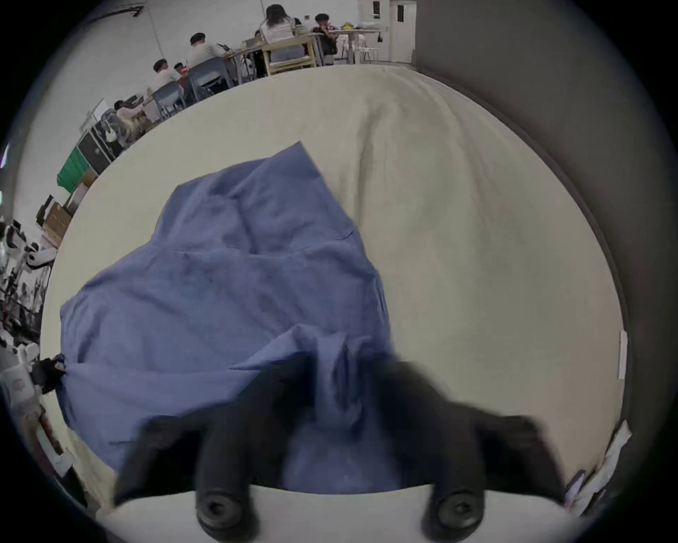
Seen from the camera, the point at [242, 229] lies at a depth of 0.125 meters.
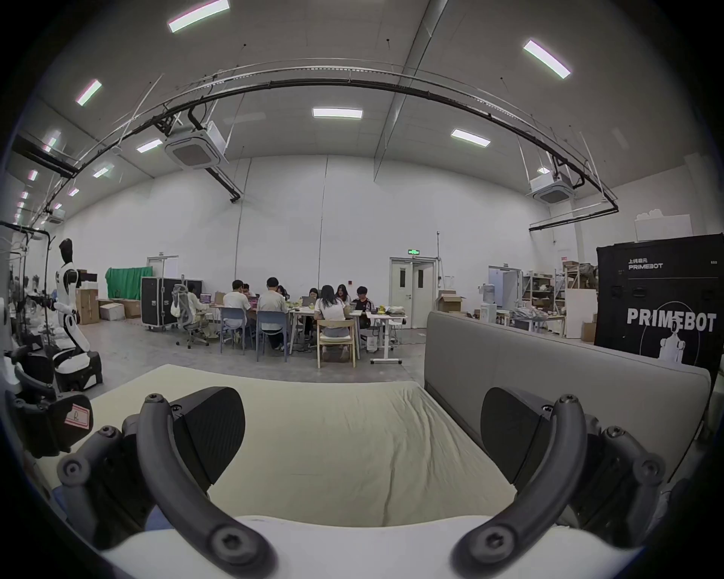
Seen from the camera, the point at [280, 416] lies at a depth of 0.897 meters.
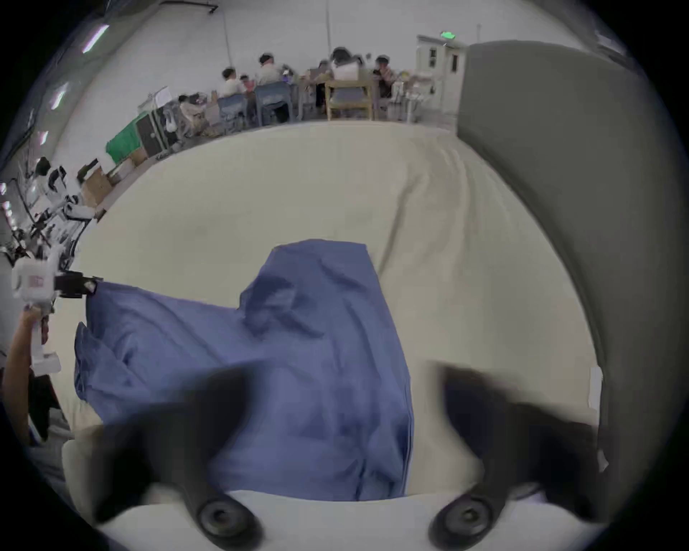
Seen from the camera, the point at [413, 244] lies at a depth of 0.305 meters.
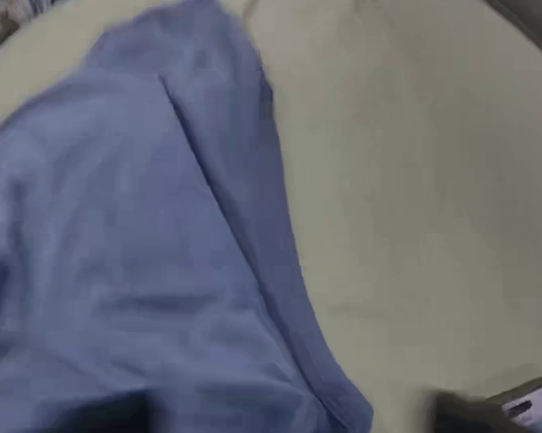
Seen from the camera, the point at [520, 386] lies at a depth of 0.100 meters.
